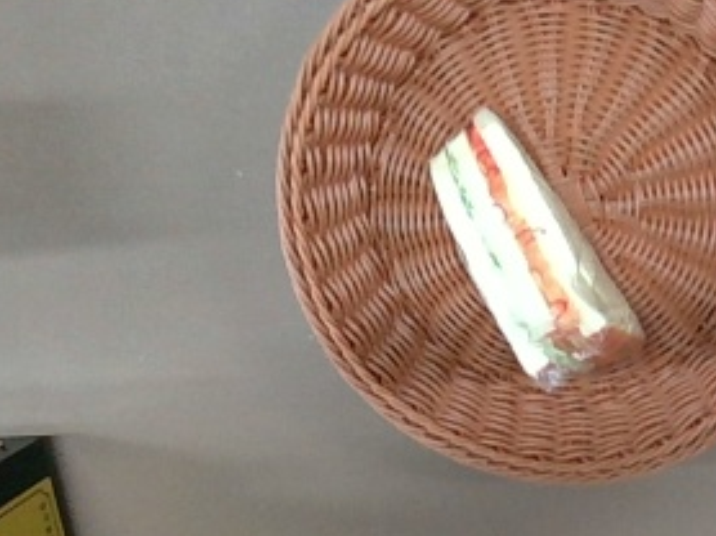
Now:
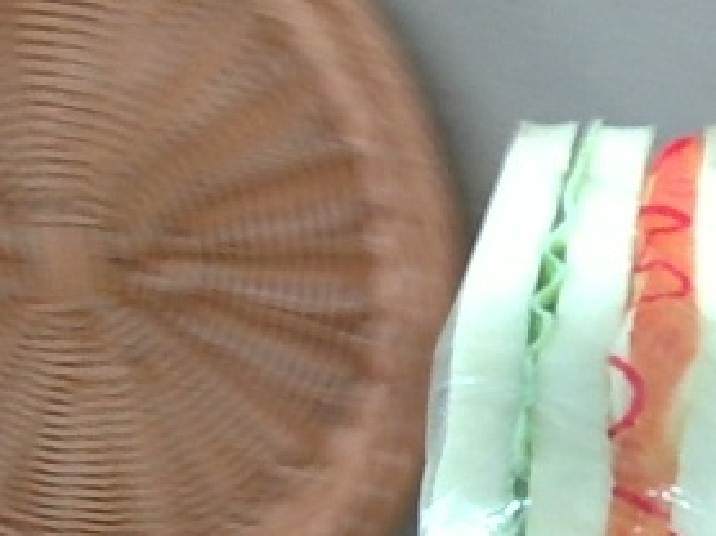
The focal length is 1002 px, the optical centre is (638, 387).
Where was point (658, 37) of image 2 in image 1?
out of view
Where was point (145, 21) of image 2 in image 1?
[583, 46]
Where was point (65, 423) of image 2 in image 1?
hidden
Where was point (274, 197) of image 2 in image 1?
[688, 132]
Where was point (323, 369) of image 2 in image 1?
out of view
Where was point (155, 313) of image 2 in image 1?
[624, 227]
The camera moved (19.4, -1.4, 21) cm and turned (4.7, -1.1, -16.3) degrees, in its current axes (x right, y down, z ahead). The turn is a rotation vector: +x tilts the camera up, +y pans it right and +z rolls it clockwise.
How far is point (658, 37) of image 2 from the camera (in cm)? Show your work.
Match in image 1: out of view, so can't triangulate
Depth by eye ≈ 33.2 cm
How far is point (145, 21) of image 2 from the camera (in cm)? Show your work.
Match in image 1: (583, 46)
Lens distortion: small
With the camera's turn undone = (583, 46) rotated by (-4.7, 1.1, 16.3) degrees = (687, 135)
Disparity in x = 687 - 145 = 542 px
Pixels from centre = 687 - 638 = 49 px
Depth = (focal length * move right - pixels from centre * move ahead) / disparity = (1002 * 19.4 - 49 * 21) / 542 = (19438.8 - 1029) / 542 = 18409.8 / 542 = 34.0 cm
